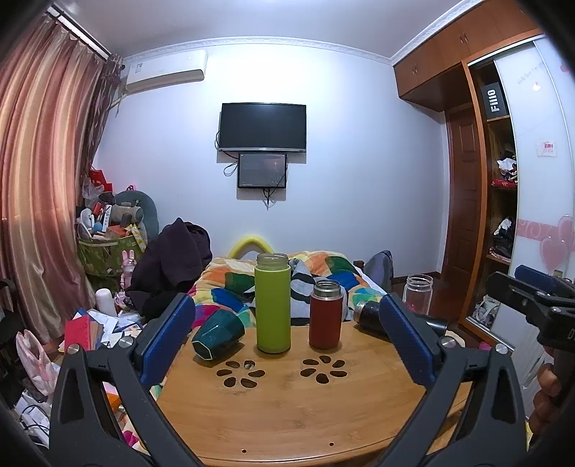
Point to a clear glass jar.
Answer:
(417,294)

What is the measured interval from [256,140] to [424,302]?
170.8cm

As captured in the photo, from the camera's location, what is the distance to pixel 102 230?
130.7 centimetres

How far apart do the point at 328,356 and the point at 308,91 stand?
2.081 m

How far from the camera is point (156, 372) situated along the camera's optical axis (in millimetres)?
61

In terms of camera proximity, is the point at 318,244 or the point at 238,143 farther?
the point at 318,244

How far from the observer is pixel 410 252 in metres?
2.159

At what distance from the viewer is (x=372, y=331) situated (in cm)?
42.5

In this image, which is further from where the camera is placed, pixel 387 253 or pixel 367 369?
pixel 387 253

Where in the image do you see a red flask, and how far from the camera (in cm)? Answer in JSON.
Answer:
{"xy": [325, 315], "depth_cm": 36.5}

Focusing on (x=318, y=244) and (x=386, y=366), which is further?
(x=318, y=244)

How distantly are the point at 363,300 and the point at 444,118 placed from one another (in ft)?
8.430

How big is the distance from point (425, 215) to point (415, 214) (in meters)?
0.150

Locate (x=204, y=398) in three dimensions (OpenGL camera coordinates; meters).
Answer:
(-0.117, -0.234, -0.228)

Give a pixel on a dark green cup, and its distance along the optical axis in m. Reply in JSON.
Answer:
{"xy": [217, 333], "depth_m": 0.333}

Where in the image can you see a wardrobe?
(503, 215)

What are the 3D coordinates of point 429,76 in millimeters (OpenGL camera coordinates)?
(1289, 1419, -1319)

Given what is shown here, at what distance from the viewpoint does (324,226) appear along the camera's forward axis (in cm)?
198.0

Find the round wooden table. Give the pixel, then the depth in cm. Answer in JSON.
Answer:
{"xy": [287, 413], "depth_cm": 21.7}

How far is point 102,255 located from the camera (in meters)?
1.274

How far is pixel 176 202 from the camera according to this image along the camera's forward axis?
5.785 feet

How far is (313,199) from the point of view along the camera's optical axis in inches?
75.90

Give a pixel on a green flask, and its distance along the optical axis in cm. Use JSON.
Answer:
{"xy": [272, 303], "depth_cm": 35.5}
